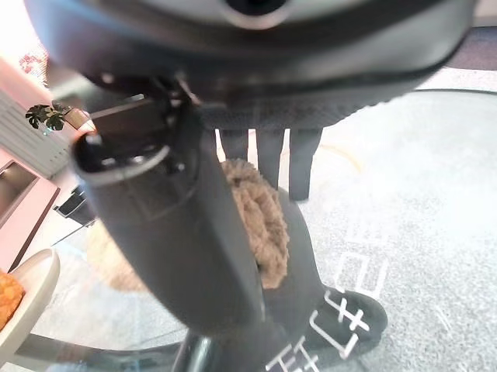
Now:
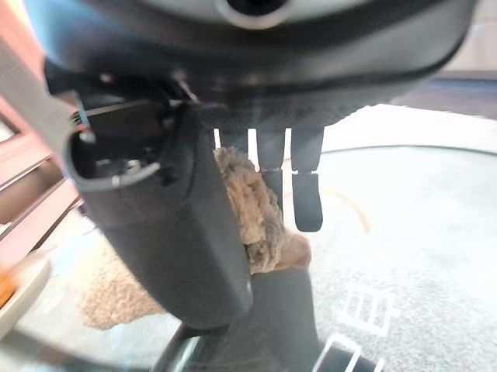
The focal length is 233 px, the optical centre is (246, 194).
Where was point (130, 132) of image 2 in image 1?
on the gripper
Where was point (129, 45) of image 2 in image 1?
on the gripper
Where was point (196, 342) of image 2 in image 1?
hidden
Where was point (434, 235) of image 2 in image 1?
[416, 169]
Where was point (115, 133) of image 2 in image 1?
on the gripper
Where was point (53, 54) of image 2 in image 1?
on the gripper
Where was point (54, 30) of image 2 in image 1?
on the gripper
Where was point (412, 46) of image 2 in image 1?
on the gripper
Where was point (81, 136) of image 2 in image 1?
on the gripper
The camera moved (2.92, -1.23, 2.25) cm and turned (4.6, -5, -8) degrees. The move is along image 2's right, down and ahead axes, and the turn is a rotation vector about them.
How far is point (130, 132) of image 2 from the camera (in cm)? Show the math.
Match in image 1: it moves with the camera, so can't triangulate
Depth ~ 5.3 cm
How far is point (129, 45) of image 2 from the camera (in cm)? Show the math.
Match in image 1: it moves with the camera, so can't triangulate
Depth ~ 4.4 cm
